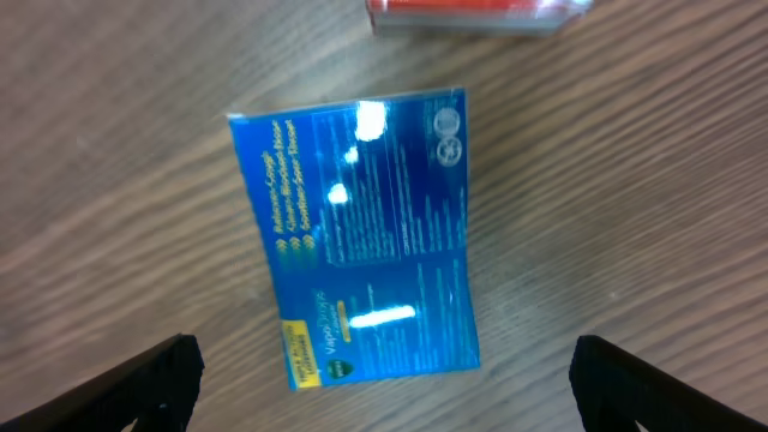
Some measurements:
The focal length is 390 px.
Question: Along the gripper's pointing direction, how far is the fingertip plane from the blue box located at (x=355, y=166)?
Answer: ~2.2in.

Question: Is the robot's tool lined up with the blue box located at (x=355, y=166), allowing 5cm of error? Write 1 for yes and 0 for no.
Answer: 1

